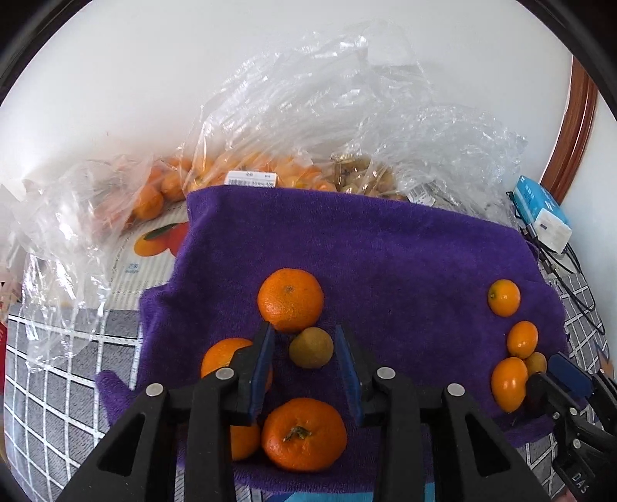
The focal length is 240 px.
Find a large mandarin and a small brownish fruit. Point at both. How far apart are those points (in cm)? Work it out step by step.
Large mandarin: pixel (290, 299), depth: about 13.6 cm
Small brownish fruit: pixel (311, 346), depth: about 12.9 cm
Gap in the image plane: about 2.9 cm
Depth gap = 13.6 - 12.9 = 0.7 cm
Total distance = sqrt(gap in the image plane^2 + depth gap^2) = sqrt(2.9^2 + 0.7^2) = 3.0 cm
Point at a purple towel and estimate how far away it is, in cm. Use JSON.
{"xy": [385, 263], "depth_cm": 19.1}
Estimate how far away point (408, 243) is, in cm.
20.4
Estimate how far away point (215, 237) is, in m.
0.171
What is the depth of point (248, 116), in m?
0.214
